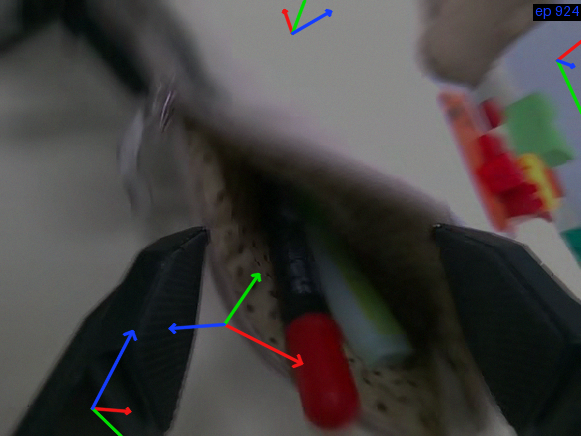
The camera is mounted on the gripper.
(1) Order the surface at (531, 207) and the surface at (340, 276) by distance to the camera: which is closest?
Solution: The surface at (340, 276)
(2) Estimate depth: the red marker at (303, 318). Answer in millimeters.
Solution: 124 millimetres
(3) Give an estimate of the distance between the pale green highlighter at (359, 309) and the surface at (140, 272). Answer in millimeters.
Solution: 87 millimetres
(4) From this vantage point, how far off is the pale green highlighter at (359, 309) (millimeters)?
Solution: 132 millimetres
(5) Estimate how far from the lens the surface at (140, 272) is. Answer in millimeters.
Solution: 69 millimetres
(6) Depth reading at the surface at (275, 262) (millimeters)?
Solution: 137 millimetres
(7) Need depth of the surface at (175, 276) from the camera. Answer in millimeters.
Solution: 74 millimetres
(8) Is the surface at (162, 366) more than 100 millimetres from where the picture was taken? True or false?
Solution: False
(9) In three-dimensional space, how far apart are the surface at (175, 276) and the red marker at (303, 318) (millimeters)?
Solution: 62 millimetres
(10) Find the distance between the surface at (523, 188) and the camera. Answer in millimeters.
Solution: 345 millimetres
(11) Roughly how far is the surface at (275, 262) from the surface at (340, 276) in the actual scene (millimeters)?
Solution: 27 millimetres
